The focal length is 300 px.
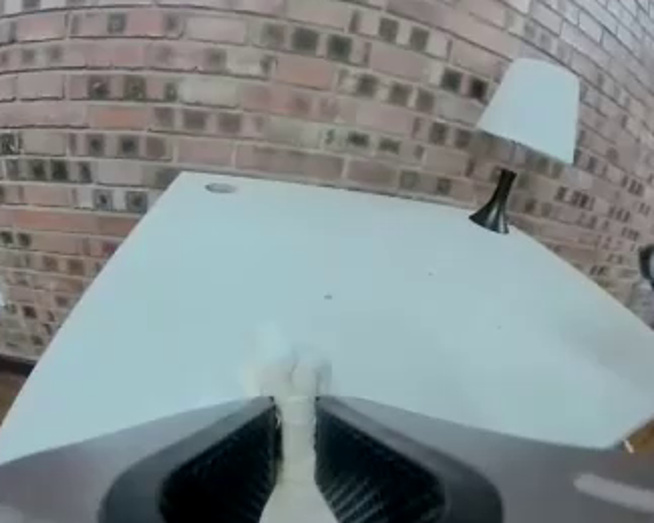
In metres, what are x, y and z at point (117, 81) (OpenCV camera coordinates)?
(-0.392, -0.346, 0.440)

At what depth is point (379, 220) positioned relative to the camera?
534 millimetres

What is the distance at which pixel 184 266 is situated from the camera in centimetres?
28.8

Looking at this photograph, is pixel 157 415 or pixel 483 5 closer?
pixel 157 415

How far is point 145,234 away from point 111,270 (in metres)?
0.083

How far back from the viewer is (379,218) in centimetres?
54.6

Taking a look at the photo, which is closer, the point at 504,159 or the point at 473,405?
the point at 473,405

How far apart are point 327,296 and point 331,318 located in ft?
0.108

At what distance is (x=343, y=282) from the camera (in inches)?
13.05

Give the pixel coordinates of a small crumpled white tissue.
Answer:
(284, 377)

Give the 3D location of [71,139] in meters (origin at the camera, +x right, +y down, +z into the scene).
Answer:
(-0.519, -0.249, 0.465)

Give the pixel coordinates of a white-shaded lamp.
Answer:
(528, 111)

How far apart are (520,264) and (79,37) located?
0.920 metres

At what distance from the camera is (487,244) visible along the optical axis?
55.7cm

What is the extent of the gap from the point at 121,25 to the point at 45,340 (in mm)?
892

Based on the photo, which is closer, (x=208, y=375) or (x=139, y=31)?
(x=208, y=375)

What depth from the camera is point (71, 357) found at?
16.4 cm

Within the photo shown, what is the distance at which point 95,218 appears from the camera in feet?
1.830

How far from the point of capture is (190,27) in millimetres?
430
